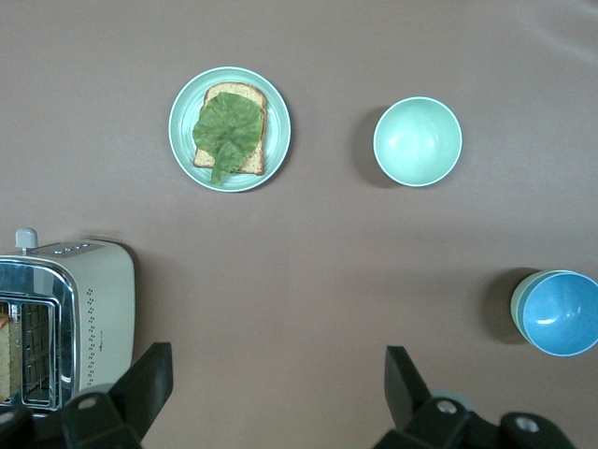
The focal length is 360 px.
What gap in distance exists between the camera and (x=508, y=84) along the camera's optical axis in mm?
591

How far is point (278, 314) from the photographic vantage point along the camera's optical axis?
64.4 centimetres

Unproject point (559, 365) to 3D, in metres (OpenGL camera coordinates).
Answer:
(0.456, -0.242, -0.637)

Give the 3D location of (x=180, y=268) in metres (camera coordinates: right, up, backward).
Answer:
(-0.214, -0.072, -0.640)

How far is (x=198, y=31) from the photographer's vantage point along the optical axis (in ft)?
1.95

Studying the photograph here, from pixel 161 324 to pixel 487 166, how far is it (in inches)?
24.90

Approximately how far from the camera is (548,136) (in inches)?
23.52

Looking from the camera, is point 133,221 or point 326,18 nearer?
point 326,18

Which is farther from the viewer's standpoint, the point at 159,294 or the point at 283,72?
the point at 159,294

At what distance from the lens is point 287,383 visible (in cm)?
65.7

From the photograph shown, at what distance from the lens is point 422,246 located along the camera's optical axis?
24.54 inches

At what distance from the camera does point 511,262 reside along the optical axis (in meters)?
0.62

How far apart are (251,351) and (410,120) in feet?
1.59

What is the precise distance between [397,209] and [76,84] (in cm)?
58.5

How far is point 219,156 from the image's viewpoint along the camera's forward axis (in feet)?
1.90

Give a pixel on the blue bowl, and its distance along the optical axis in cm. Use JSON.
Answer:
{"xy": [562, 313], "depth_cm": 60.1}

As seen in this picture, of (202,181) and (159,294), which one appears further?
(159,294)

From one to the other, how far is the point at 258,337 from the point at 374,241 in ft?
0.88
